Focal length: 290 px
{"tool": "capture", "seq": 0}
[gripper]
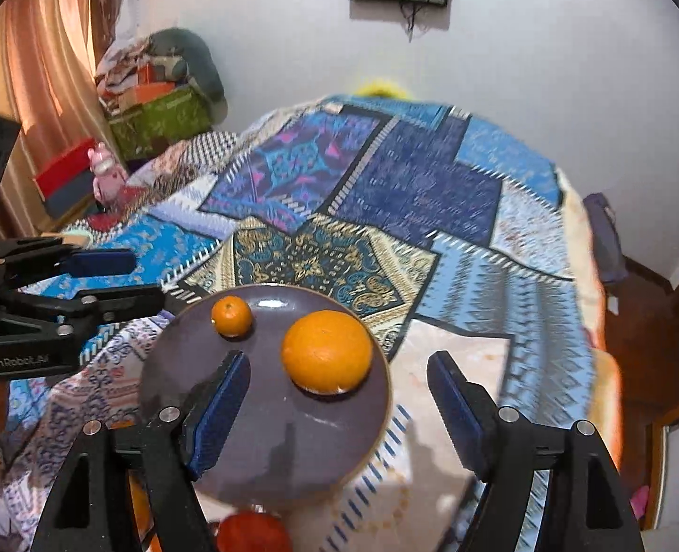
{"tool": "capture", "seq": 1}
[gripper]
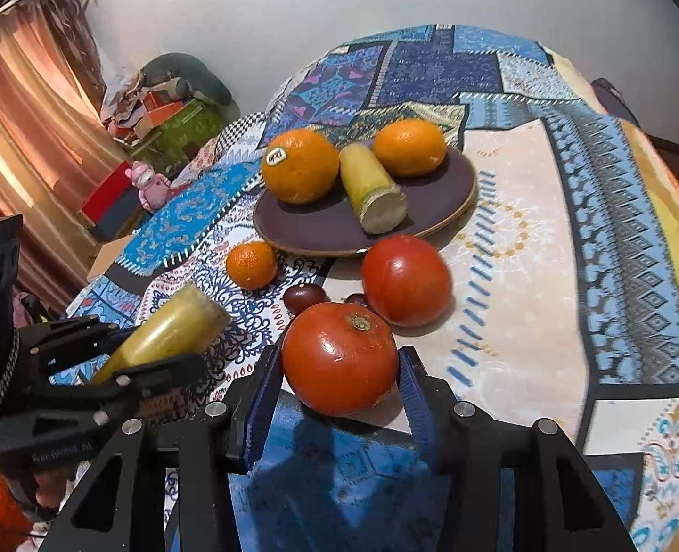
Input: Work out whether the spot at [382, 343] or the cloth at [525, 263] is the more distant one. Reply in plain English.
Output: The cloth at [525, 263] is the farther one.
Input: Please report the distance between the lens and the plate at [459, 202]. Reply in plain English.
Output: 18.5 centimetres.
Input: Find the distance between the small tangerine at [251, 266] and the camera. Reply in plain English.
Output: About 19.0 centimetres from the camera.
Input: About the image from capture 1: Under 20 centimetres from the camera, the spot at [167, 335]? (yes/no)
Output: yes
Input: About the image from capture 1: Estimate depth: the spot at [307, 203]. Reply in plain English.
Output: 24.9 centimetres, roughly.
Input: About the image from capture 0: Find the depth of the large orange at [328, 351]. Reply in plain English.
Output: 18.9 centimetres from the camera.
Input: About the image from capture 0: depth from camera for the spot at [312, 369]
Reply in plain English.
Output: 18.7 centimetres from the camera.
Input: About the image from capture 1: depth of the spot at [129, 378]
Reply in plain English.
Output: Approximately 10.6 centimetres.
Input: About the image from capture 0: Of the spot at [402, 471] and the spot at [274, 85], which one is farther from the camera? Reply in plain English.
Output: I think the spot at [274, 85].
